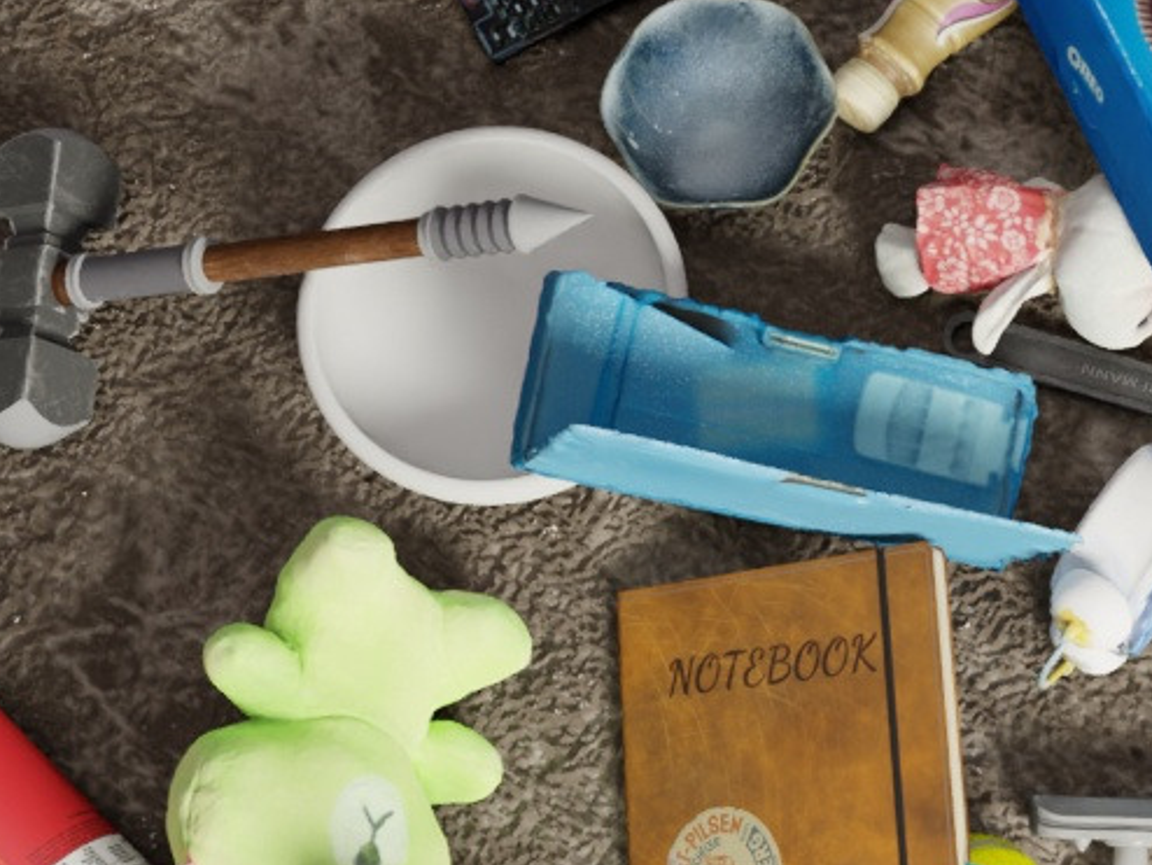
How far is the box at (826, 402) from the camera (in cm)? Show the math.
Opposite edges: (518, 412), (1076, 539)
Physical size ≈ 24.3 cm
Apparent size = √((1076 − 518)² + (539 − 412)²) = 572 px
Focal length ≈ 2140 px
Distance from the camera = focal length × physical size / apparent size = 2140 × 24.3 / 572 = 90.9 cm
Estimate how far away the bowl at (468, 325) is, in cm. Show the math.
Opposite edges: (300, 293), (687, 293)
Physical size ≈ 17.8 cm
Apparent size = 687 − 300 = 387 px
Distance from the camera = focal length × physical size / apparent size = 2140 × 17.8 / 387 = 98.4 cm
